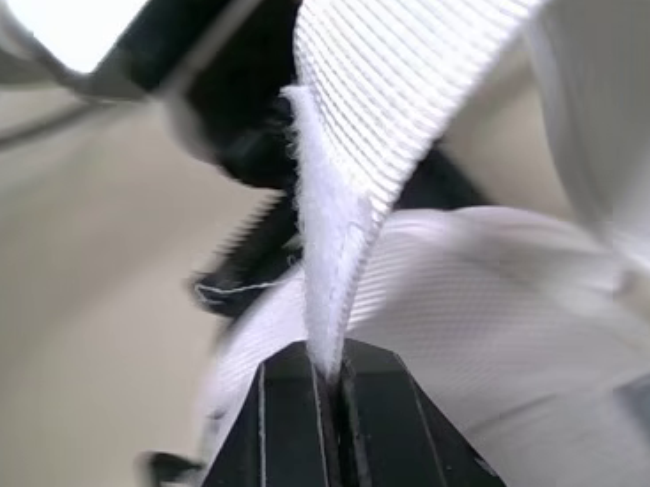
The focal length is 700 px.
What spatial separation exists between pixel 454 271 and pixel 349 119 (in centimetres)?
5.4

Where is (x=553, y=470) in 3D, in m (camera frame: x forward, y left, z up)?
(0.098, -0.033, -0.032)

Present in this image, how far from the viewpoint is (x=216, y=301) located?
0.571 feet

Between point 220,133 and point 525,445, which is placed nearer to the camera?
point 525,445

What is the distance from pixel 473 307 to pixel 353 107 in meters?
0.056

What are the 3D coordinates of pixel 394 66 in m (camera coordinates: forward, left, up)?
(0.073, -0.007, 0.018)

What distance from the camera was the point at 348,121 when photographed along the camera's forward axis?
75mm

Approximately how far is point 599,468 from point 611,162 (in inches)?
1.92

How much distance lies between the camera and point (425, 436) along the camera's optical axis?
0.228 ft

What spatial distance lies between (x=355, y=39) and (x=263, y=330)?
0.195 ft

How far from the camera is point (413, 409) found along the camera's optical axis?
0.238 feet

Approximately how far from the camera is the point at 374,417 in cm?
7.1

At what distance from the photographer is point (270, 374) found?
0.262 feet

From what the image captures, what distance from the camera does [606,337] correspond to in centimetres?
11.7

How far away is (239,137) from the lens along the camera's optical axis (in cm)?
15.4

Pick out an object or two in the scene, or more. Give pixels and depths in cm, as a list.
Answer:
- strap [417,25]: 7.3 cm

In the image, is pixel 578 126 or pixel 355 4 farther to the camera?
pixel 578 126

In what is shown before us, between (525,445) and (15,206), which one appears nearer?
(525,445)
